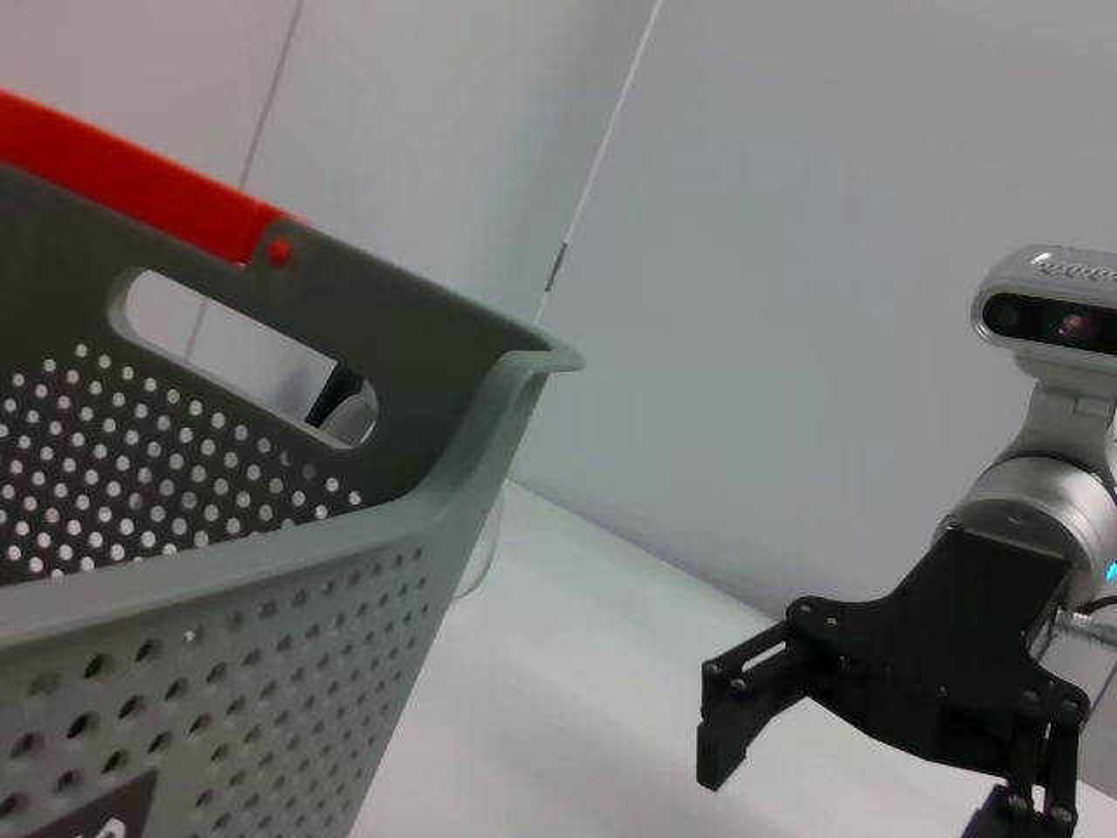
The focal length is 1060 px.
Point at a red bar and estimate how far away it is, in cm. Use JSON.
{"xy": [123, 175], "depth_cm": 36.9}
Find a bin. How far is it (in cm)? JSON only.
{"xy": [212, 578], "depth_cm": 16.5}
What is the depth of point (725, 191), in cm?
82.0
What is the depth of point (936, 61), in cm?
76.7
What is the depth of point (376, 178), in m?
0.63
